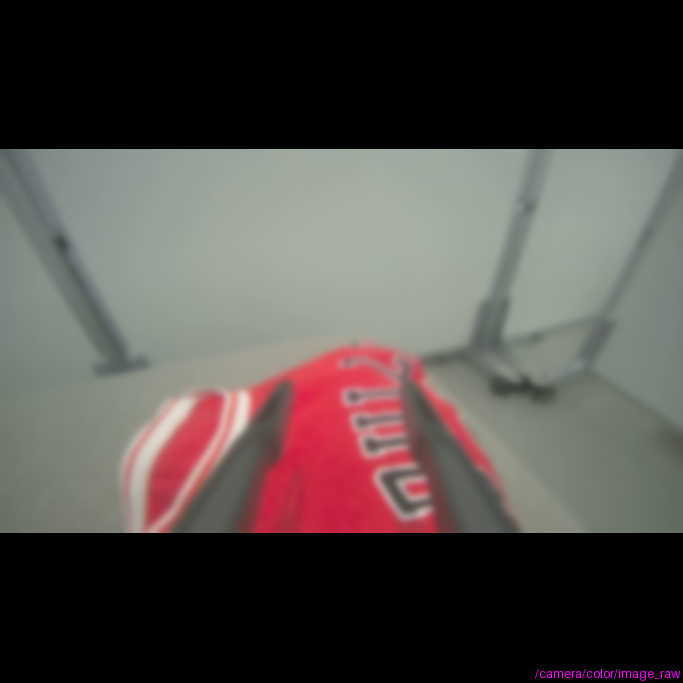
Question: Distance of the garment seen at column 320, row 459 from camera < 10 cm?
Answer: nope

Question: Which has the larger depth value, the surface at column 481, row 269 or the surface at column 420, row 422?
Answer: the surface at column 481, row 269

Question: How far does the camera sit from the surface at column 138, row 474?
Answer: 14.2 cm

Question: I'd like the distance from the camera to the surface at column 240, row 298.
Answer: 60.6 cm

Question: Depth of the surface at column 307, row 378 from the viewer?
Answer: 18.5 cm

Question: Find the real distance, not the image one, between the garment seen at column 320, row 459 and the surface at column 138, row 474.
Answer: 10.1 cm

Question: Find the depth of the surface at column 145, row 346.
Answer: 60.6 cm

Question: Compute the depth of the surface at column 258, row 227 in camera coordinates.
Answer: 54.3 cm

